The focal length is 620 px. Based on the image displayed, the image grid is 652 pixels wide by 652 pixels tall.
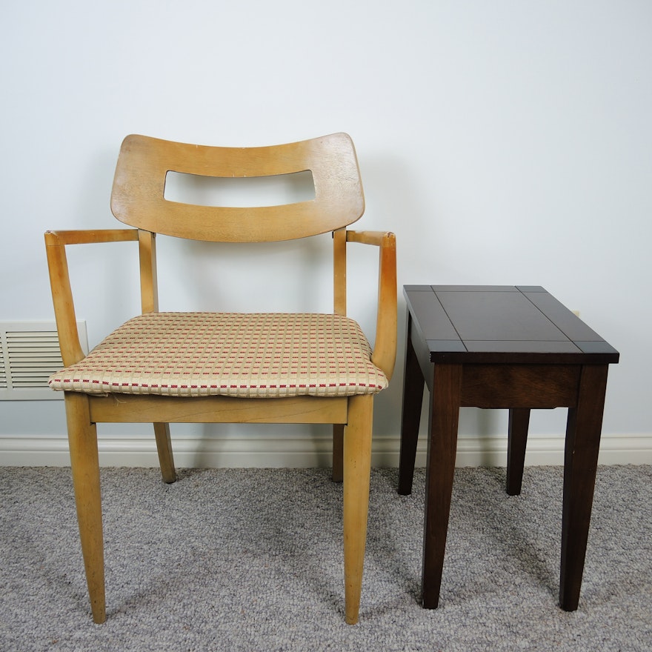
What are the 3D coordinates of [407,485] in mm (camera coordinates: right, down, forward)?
(189, 369, 1438)

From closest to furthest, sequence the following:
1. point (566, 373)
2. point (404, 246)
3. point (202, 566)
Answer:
point (566, 373) < point (202, 566) < point (404, 246)

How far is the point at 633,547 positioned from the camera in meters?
1.26

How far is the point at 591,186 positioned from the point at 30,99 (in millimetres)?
1263

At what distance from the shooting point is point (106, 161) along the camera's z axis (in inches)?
54.6

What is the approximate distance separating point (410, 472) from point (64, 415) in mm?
872

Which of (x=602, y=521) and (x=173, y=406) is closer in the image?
(x=173, y=406)

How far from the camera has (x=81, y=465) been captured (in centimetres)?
99

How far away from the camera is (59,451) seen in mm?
1579

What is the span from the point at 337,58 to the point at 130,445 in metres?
1.05

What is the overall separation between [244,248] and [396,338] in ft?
1.97

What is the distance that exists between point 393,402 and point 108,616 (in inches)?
31.1

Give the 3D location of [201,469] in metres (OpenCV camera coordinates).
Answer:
(-0.32, 0.36, 1.57)

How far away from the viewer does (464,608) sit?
3.60ft

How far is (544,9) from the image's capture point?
1.30m

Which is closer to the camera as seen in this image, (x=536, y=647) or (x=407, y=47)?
(x=536, y=647)

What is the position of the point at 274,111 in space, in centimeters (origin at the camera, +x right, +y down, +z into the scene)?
(-11, -47, 136)

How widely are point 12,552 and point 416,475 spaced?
35.6 inches

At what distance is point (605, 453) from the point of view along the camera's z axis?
5.21 ft

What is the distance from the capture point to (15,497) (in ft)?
4.73

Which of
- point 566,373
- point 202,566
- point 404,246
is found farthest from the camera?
point 404,246

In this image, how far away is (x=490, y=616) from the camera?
1079 mm

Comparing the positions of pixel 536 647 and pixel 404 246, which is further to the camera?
pixel 404 246
